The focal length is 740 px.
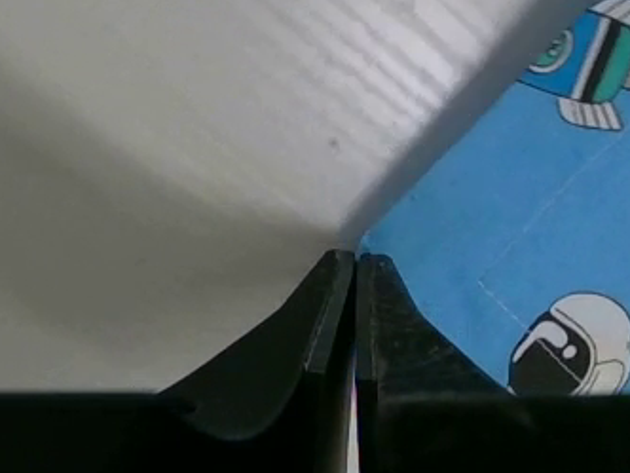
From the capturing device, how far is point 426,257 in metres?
0.15

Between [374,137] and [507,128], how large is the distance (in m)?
0.03

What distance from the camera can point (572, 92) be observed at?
14.8cm

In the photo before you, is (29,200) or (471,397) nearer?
(471,397)

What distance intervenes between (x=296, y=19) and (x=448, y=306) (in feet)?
0.22

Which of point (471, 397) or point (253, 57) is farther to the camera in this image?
point (253, 57)

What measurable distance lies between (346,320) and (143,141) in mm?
50

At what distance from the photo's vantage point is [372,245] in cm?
15.2

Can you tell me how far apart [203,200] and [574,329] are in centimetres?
8.6

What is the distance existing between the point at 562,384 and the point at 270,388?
10.4 centimetres

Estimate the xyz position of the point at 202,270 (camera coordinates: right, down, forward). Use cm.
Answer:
(-2.2, 0.6, 15.0)

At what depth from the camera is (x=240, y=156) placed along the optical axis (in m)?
0.15

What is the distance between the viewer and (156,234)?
0.15 m

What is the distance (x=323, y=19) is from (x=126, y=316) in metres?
0.07

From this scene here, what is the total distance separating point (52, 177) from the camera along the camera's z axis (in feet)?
0.45

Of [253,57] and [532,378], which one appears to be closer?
[253,57]

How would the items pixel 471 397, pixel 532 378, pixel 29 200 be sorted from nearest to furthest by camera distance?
pixel 471 397 < pixel 29 200 < pixel 532 378

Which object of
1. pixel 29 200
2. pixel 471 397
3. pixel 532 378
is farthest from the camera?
pixel 532 378

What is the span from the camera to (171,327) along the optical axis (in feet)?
0.50

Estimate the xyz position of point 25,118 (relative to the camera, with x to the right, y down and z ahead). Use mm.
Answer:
(-51, -21, 134)

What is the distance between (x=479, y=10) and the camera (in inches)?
5.91

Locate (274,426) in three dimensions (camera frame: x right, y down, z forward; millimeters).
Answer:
(-3, 16, 64)

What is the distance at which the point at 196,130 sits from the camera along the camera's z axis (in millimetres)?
142
